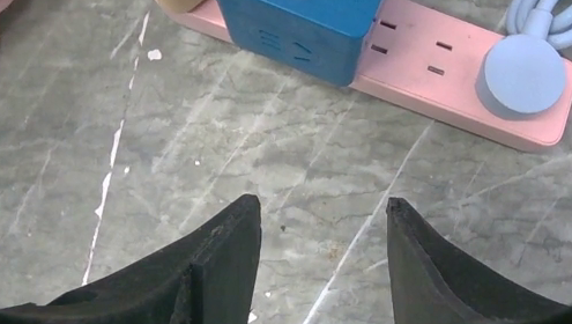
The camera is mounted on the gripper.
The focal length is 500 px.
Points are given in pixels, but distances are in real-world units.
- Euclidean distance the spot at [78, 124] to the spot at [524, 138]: 22.2 centimeters.
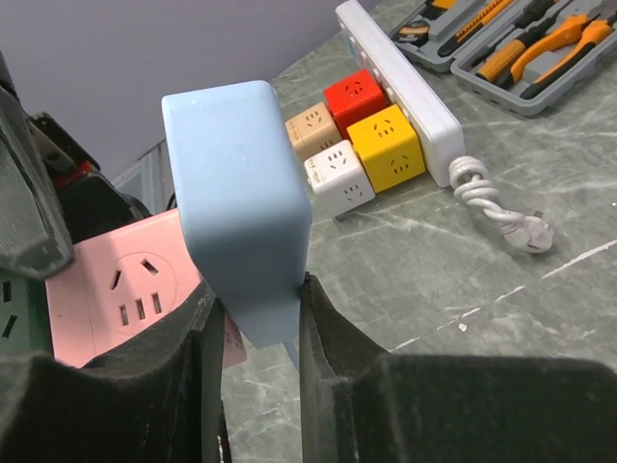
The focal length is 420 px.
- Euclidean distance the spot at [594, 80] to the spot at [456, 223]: 19.8 centimeters.
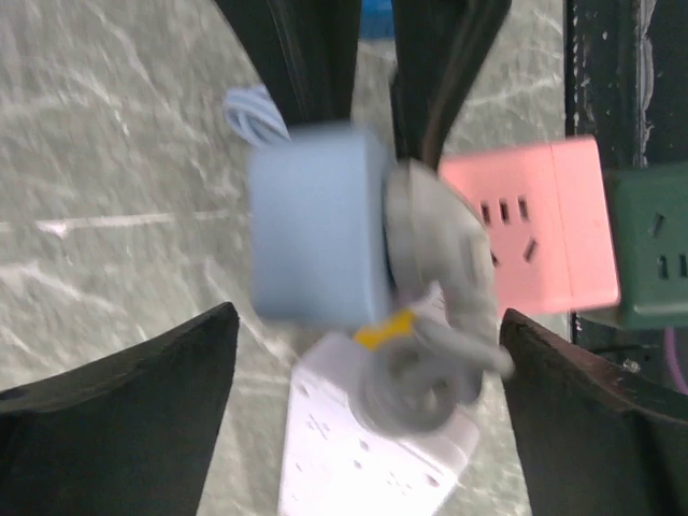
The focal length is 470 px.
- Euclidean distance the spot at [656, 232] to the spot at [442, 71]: 9.9 centimeters.
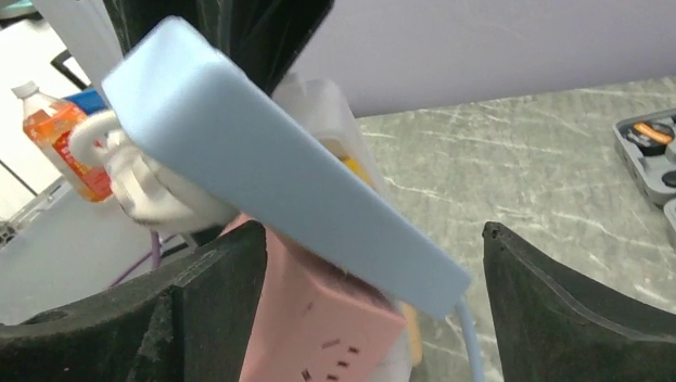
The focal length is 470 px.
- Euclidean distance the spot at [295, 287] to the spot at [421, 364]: 24.6 centimeters.
